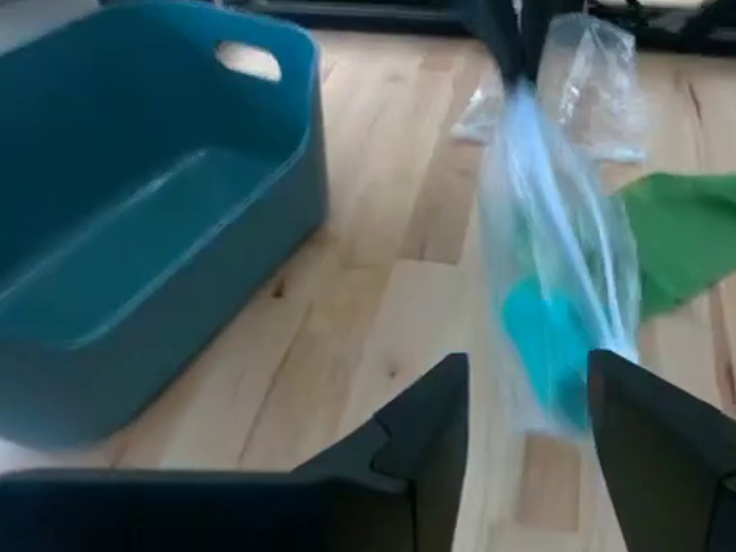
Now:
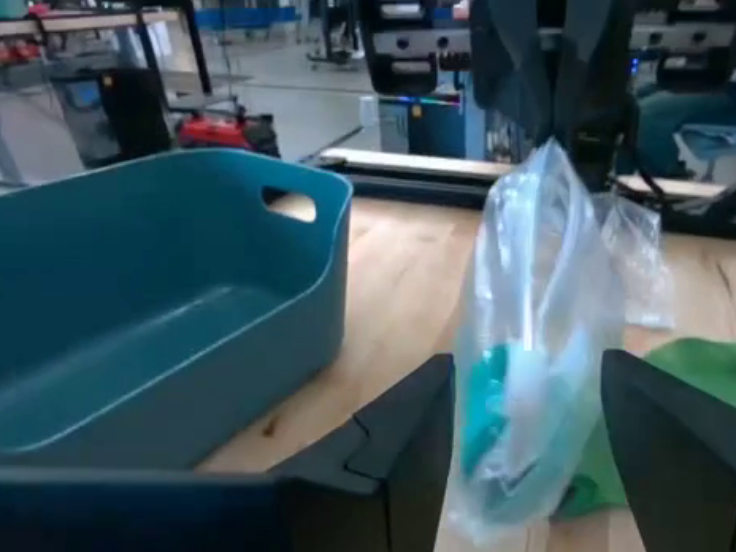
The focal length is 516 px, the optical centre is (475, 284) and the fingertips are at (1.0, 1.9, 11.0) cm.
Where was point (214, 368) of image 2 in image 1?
[222, 251]
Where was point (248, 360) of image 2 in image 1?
[249, 238]
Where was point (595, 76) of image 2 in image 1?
out of view
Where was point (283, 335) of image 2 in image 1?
[276, 209]
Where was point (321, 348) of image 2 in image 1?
[310, 213]
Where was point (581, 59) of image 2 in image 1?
out of view
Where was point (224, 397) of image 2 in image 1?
[233, 272]
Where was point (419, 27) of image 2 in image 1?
out of view
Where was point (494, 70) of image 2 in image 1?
out of view
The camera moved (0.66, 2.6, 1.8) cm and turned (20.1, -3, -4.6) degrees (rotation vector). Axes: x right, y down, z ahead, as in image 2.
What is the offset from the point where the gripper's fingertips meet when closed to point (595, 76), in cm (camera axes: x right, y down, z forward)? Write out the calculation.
Same point in image 1: out of view, so can't triangulate
Depth ≈ 22.8 cm
Right of the camera = (x - centre x) × depth / focal length = (595 - 475) × 22.8 / 516 = 5.3 cm
Down from the camera = (y - centre y) × depth / focal length = (76 - 284) × 22.8 / 516 = -9.2 cm
From the fingertips = (right, down, depth) - fingertips = (5.3, -9.2, 22.8) - (1.0, 1.9, 11.0) = (4.3, -11.1, 11.8) cm
Between the fingers? no
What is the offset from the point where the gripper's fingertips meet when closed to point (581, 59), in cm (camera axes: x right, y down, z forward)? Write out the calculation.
Same point in image 1: out of view, so can't triangulate
Depth ≈ 21.4 cm
Right of the camera = (x - centre x) × depth / focal length = (581 - 475) × 21.4 / 516 = 4.4 cm
Down from the camera = (y - centre y) × depth / focal length = (59 - 284) × 21.4 / 516 = -9.3 cm
From the fingertips = (right, down, depth) - fingertips = (4.4, -9.3, 21.4) - (1.0, 1.9, 11.0) = (3.4, -11.2, 10.4) cm
Between the fingers? no
